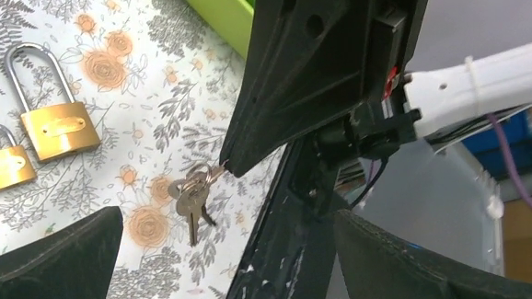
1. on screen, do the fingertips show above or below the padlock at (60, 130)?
below
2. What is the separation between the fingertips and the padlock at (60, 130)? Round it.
0.23 m
